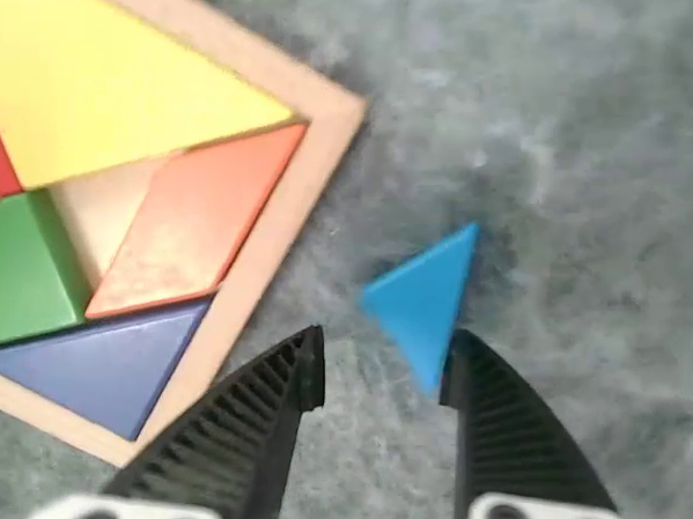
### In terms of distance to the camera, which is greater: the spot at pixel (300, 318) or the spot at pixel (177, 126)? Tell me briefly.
The spot at pixel (300, 318) is deeper.

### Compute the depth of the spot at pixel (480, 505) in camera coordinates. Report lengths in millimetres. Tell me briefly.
Looks like 74 millimetres.

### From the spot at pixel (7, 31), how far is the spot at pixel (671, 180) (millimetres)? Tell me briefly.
Roughly 159 millimetres in a straight line.

